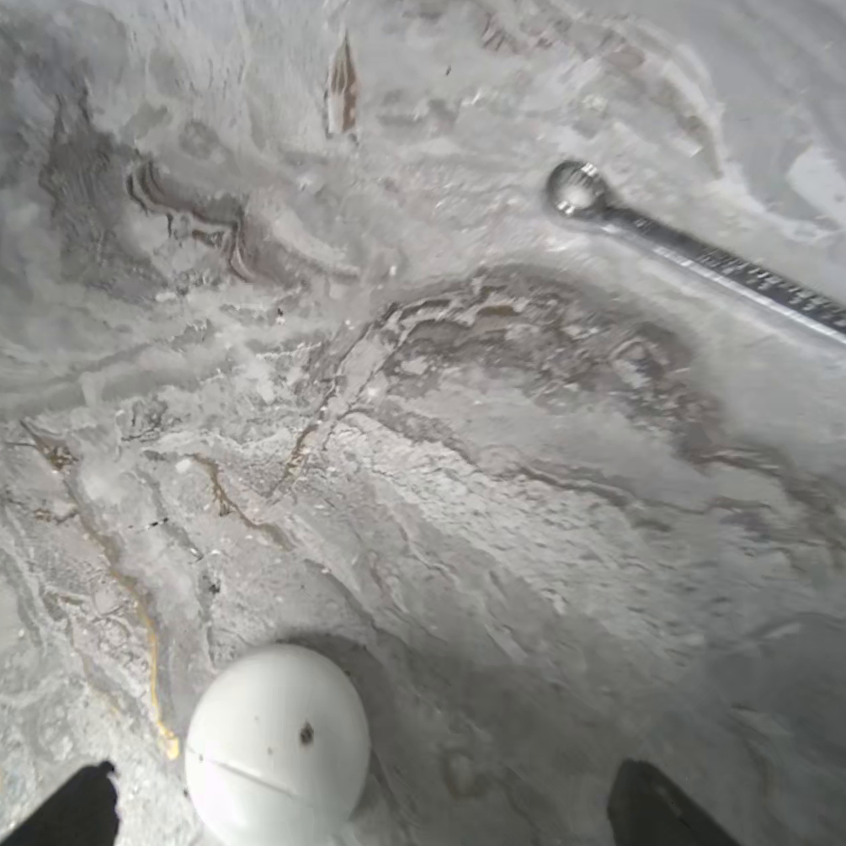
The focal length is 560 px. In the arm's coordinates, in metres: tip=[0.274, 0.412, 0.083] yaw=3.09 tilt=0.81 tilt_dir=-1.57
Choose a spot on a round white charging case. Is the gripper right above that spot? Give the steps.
Round white charging case: pixel (277, 761)
Going straight down, the gripper lands at: (373, 754)
Offset right in the image ≈ -0.025 m
Offset up in the image ≈ 0.000 m
Image right, in the arm's axes = (cos(yaw), sin(yaw)) = (cos(3.09), sin(3.09)) = (-0.999, 0.052)
Image up, in the arm's axes = (-sin(yaw), cos(yaw)) = (-0.052, -0.999)
Move = offset right × image right + offset up × image up = -0.025 × (-0.999, 0.052) + 0.000 × (-0.052, -0.999) = (0.025, -0.001) m
New position = tip + move = (0.274, 0.412) + (0.025, -0.001) = (0.299, 0.411) m
Distance to move = √(0.025² + (-0.001)²) = 0.025 m
Lined up (within 0.02 m)? 0.025 ≥ 0.02, so no
